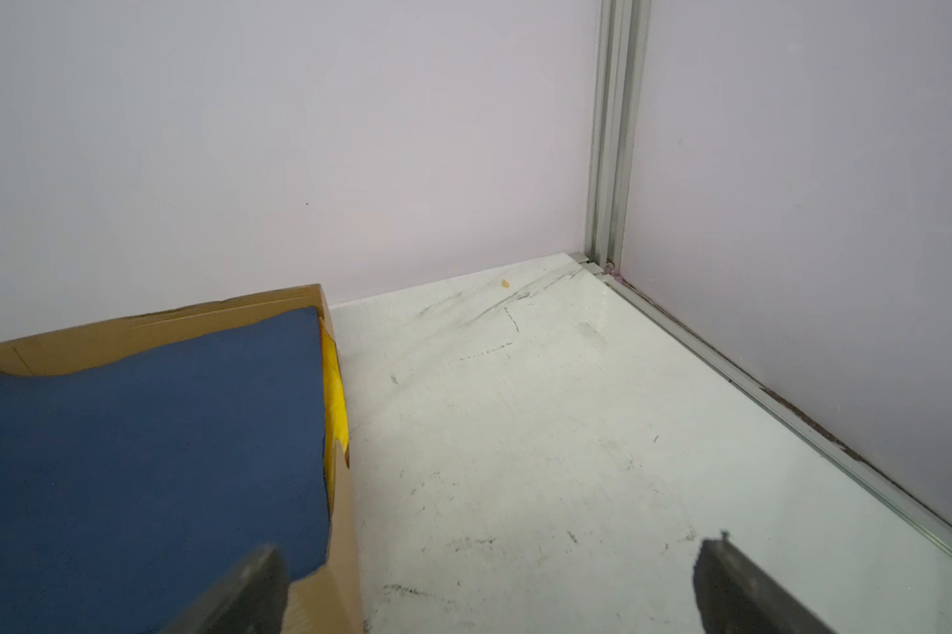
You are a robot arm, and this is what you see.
From the hand's current position, the shallow cardboard box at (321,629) is to the left.
The lateral offset of the blue cloth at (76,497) from the gripper fingertips is 0.180 meters to the left.
The forward distance from the fingertips along the gripper's axis to the shallow cardboard box is 0.033 meters.
Measured in the wrist cam image, the shallow cardboard box's vertical distance from the end effector's aim line is 0.080 meters down.
The camera sees the blue cloth at a depth of 0.194 meters.
